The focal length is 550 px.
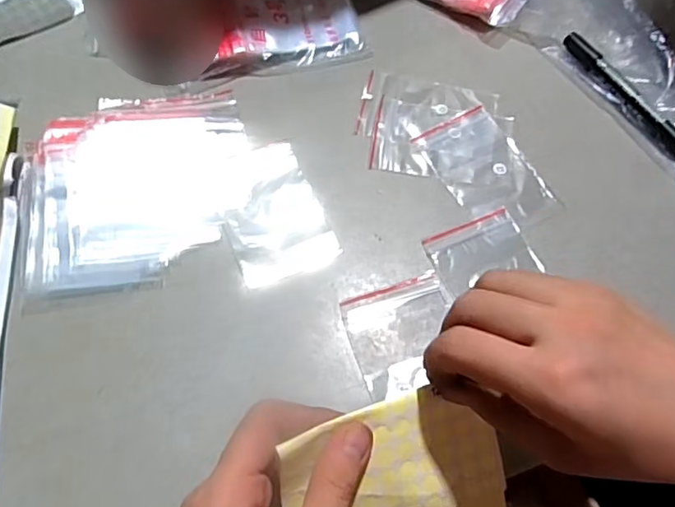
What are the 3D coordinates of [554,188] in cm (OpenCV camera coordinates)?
(16.3, -4.9, 40.8)

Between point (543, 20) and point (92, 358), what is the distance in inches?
17.61

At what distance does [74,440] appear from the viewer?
325 millimetres

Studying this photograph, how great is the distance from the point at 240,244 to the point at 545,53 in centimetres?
31.1

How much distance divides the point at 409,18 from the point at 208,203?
0.821 ft

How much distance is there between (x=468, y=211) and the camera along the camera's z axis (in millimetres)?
401

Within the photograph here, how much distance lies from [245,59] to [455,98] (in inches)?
6.81

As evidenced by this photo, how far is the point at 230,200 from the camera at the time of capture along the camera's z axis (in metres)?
0.397

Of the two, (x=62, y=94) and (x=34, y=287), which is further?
(x=62, y=94)

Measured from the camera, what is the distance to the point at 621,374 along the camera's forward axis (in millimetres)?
222

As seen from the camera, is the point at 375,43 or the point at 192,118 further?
the point at 375,43

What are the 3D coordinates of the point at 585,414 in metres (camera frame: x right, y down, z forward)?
(0.100, 0.064, 0.220)

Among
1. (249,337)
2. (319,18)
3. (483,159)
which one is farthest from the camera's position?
(319,18)

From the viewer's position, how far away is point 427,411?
293 mm

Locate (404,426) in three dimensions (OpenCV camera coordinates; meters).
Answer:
(0.036, 0.090, 0.289)

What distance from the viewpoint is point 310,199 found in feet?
1.318

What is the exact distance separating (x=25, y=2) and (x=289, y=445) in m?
0.448

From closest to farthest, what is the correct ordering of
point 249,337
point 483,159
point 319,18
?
1. point 249,337
2. point 483,159
3. point 319,18

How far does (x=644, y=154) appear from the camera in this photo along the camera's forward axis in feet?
1.388

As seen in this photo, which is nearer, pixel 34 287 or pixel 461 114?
pixel 34 287

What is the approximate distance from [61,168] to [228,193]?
0.117 metres

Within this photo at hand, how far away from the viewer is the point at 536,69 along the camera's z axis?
0.459 metres

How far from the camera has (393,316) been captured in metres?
0.363
